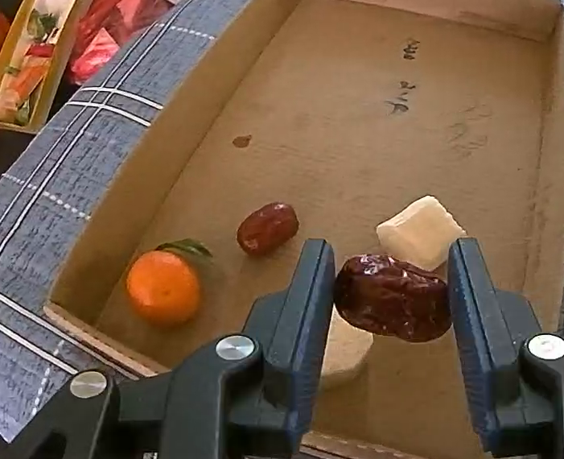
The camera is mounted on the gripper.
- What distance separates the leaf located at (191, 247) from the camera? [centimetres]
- 24 centimetres.
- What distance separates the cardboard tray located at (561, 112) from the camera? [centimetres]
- 24 centimetres.
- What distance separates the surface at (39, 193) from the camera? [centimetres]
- 28 centimetres.
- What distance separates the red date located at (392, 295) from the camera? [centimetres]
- 12 centimetres.
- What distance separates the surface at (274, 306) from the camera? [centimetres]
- 10 centimetres.
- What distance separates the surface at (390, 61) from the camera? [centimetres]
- 31 centimetres.
